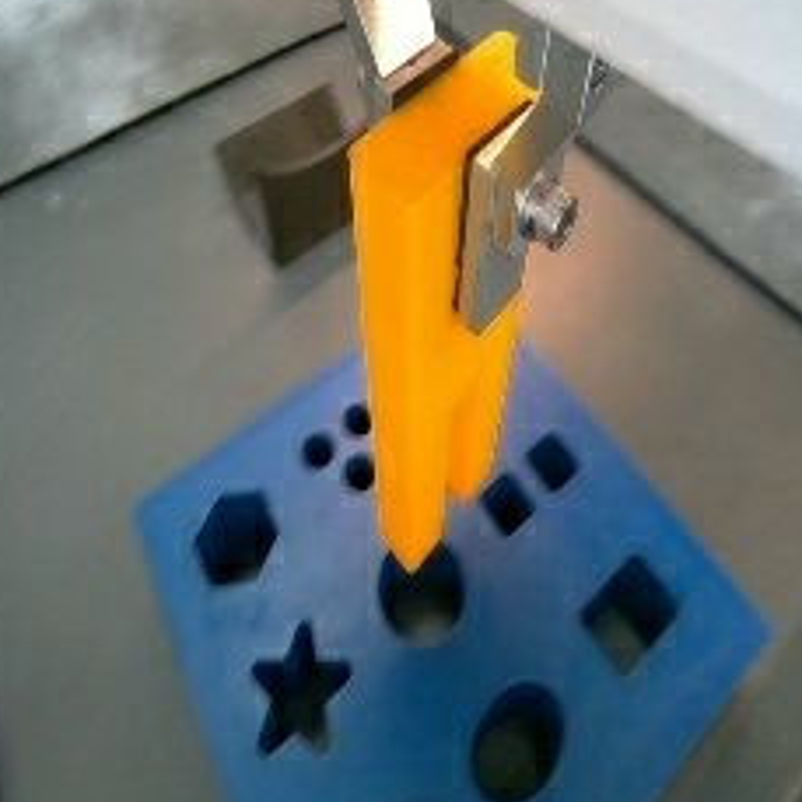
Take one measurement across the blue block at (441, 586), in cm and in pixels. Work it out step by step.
Physical size: about 27.0 cm
Endpoints: (164, 604), (719, 569)
Size in pixels = sqrt((719 - 164)^2 + (604 - 569)^2) = 556 px
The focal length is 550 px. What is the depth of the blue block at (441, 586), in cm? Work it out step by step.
Depth = focal length * physical size / size in pixels = 550 * 27.0 / 556 = 26.7 cm
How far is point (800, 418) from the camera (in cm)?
36.4
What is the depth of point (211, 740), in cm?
23.4
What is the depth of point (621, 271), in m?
0.43
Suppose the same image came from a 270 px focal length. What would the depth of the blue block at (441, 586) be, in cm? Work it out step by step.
Depth = focal length * physical size / size in pixels = 270 * 27.0 / 556 = 13.1 cm
